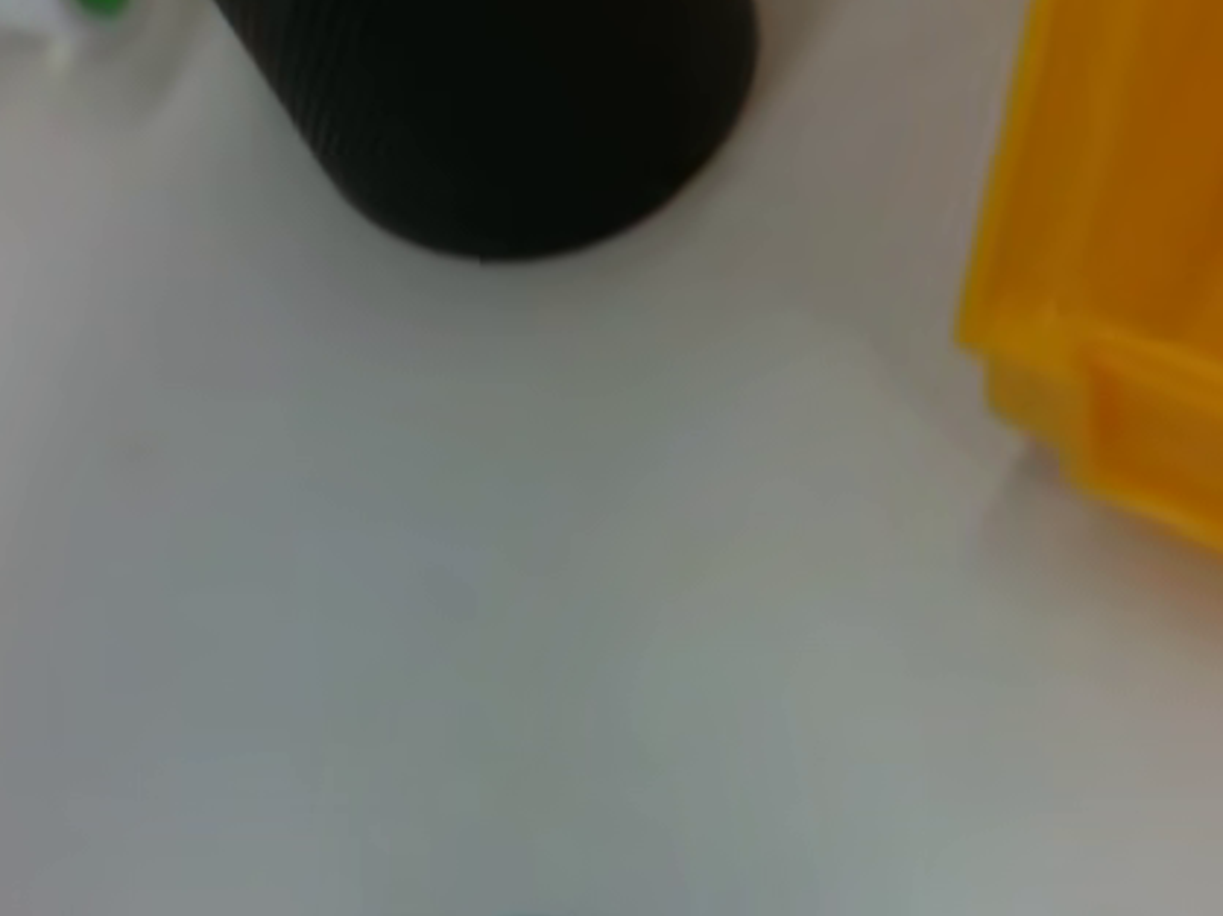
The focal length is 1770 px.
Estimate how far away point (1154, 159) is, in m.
0.225
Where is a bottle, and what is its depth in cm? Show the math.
Location: (501, 112)
Opposite edges: (291, 114), (735, 114)
Size in pixels = 735 - 291 = 444 px
Real size: about 7.1 cm
Depth = focal length * real size / size in pixels = 1770 * 7.1 / 444 = 28.3 cm
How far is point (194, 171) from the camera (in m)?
0.312
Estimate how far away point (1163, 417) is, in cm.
21.9
